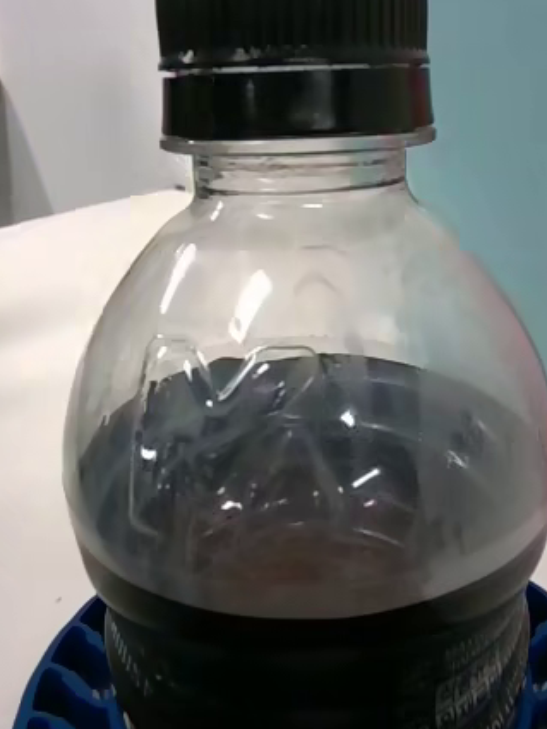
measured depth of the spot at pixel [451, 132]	29 centimeters.
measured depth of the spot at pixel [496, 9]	25 centimeters.
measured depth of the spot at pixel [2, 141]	154 centimeters.
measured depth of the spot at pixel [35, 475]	36 centimeters.
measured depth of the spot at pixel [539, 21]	25 centimeters.
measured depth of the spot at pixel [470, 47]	26 centimeters.
